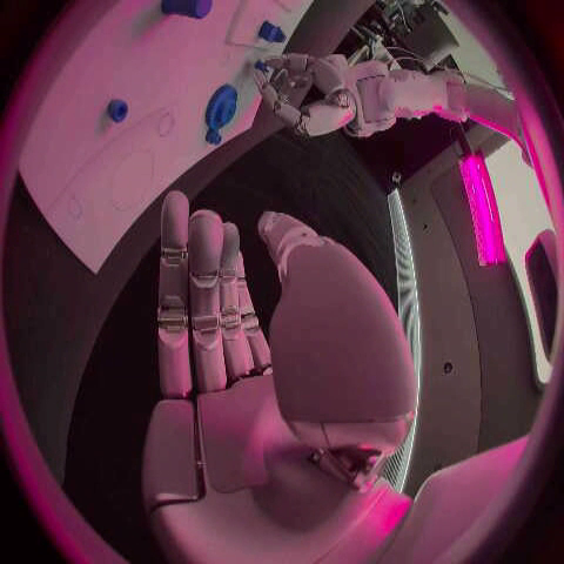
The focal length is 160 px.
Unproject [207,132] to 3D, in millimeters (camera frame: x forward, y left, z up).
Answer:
(191, 111, 189)

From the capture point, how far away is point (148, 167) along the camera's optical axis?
0.129 meters

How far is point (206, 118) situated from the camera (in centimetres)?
16.5

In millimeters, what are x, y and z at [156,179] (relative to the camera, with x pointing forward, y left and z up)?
(156, 161, 109)

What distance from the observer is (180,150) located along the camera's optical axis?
0.166 m

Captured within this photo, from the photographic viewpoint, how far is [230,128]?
245 mm

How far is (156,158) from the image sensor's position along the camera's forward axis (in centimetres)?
13.3

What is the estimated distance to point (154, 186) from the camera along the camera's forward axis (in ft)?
0.519

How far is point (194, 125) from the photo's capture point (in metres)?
0.156

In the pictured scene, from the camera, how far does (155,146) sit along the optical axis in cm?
12.0

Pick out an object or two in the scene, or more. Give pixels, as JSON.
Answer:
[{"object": "black table", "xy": [116, 354]}]
